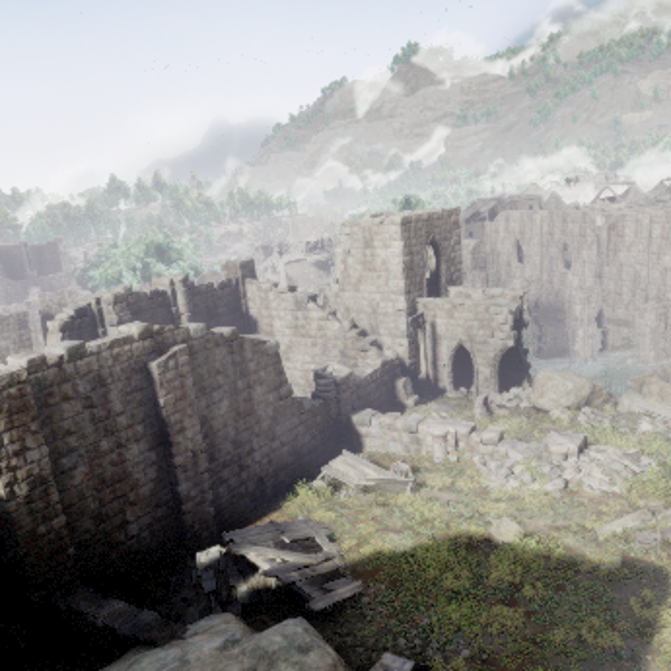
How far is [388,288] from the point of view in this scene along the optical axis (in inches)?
1405

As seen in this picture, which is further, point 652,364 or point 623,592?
point 652,364

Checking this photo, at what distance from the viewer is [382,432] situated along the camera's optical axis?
26300mm

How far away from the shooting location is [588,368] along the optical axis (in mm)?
47733

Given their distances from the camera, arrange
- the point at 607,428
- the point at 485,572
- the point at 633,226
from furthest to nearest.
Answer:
the point at 633,226
the point at 607,428
the point at 485,572

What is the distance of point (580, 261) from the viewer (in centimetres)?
6155

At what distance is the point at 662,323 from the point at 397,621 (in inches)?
1669

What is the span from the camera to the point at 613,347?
51571mm

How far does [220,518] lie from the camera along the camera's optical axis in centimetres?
2140

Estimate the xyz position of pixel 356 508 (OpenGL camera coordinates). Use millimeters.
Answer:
(760, -6170, -21373)

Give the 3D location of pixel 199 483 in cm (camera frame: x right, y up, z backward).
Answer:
(-444, -490, -1999)

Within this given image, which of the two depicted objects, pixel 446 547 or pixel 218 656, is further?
pixel 446 547

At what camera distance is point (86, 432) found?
1703 centimetres

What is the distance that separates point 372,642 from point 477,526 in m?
5.69

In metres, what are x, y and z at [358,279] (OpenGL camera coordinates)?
(1.39, 3.11, -37.02)

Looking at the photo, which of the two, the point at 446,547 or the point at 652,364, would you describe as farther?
the point at 652,364

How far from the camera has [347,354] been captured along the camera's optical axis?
32.5 meters

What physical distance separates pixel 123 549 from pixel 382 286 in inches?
863

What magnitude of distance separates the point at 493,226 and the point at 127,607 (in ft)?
223

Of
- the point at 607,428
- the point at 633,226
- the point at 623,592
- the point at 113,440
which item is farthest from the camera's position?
the point at 633,226

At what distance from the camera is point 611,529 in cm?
1713

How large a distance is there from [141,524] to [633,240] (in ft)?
164

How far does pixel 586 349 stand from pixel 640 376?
620 inches
